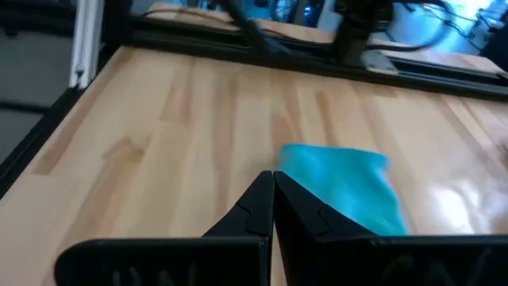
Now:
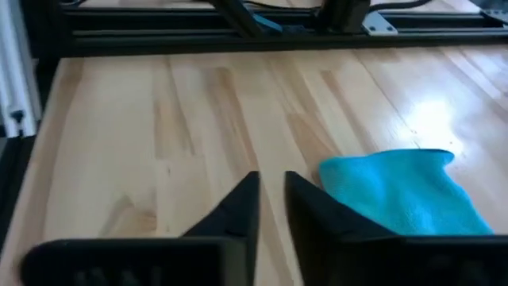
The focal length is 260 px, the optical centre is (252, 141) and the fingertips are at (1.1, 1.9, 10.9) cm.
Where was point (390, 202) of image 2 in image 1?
[324, 184]
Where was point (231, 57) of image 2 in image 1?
[244, 67]
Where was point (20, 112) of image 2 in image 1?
[82, 71]
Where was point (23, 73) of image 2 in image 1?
[92, 47]
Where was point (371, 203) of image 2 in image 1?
[306, 179]
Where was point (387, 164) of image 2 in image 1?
[334, 157]
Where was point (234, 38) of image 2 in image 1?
[249, 53]
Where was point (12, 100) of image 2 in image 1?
[79, 62]
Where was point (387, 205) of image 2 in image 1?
[321, 185]
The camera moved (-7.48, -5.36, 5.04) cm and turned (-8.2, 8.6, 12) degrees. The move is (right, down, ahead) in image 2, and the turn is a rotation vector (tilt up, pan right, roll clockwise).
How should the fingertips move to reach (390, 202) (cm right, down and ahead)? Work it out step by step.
Match in image 1: (324, 184)
Lens distortion: small
With the camera's turn undone = (324, 184) rotated by (8.2, -8.6, -12) degrees = (286, 135)
Disparity in x = 286 - 390 = -104 px
Pixels from centre = 286 - 252 = 34 px
Depth = (focal length * move right - pixels from centre * move ahead) / disparity = (260 * (-7.48) - 34 * 5.04) / (-104) = (-1944.8 - 171.36) / (-104) = -2116.16 / (-104) = 20.3 cm
Right of the camera = (x - centre x) * depth / focal length = (390 - 252) * 20.3 / 260 = 10.8 cm
Down from the camera = (y - centre y) * depth / focal length = (202 - 141) * 20.3 / 260 = 4.8 cm
From the fingertips = (right, down, depth) - fingertips = (10.8, 4.8, 20.3) - (1.1, 1.9, 10.9) = (9.7, 2.9, 9.4) cm
Would the fingertips close on that exact spot? no
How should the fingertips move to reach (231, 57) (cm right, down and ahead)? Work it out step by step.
Match in image 1: (244, 67)
Lens distortion: small
With the camera's turn undone = (244, 67) rotated by (8.2, -8.6, -12) degrees = (183, 31)
Disparity in x = 183 - 231 = -48 px
Pixels from centre = 183 - 252 = -69 px
Depth = (focal length * move right - pixels from centre * move ahead) / disparity = (260 * (-7.48) - (-69) * 5.04) / (-48) = (-1944.8 - (-347.76)) / (-48) = -1597.04 / (-48) = 33.3 cm
Right of the camera = (x - centre x) * depth / focal length = (231 - 252) * 33.3 / 260 = -2.7 cm
Down from the camera = (y - centre y) * depth / focal length = (57 - 141) * 33.3 / 260 = -10.8 cm
From the fingertips = (right, down, depth) - fingertips = (-2.7, -10.8, 33.3) - (1.1, 1.9, 10.9) = (-3.8, -12.7, 22.4) cm
Would the fingertips close on that exact spot? no
